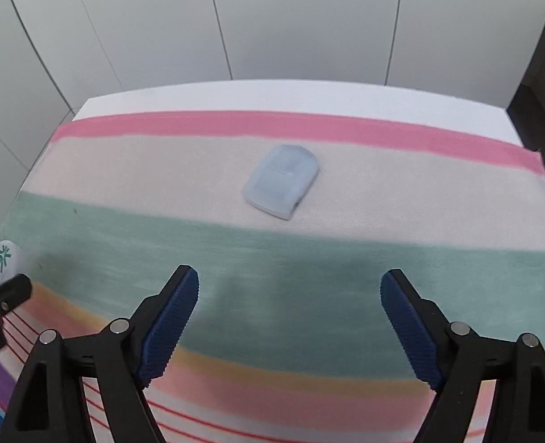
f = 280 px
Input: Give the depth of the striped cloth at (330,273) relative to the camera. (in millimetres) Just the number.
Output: 166
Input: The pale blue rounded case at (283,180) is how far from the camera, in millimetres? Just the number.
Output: 202
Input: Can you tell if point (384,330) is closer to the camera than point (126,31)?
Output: Yes.
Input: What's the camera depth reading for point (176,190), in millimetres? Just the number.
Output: 210
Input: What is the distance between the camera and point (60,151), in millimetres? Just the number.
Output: 265
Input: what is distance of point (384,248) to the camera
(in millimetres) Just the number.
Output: 168
